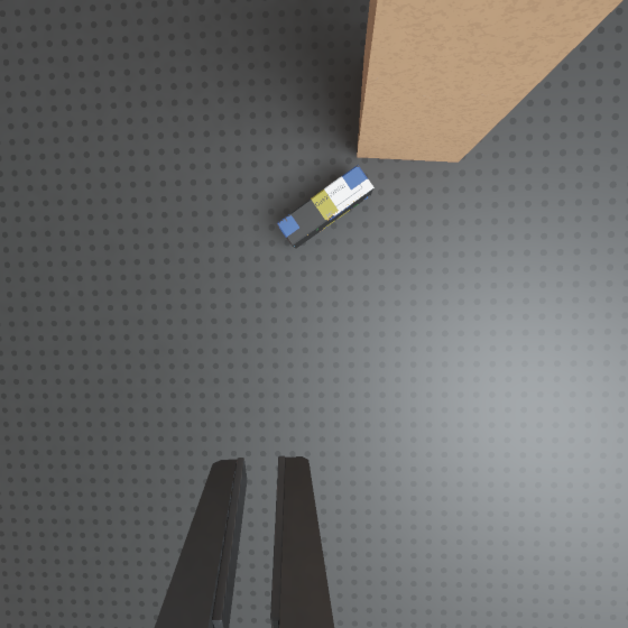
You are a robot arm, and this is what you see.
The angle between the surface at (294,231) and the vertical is 90 deg.
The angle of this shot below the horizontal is 84 deg.
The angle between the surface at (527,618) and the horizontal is 0 deg.
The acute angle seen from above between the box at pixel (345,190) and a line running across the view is 35 deg.
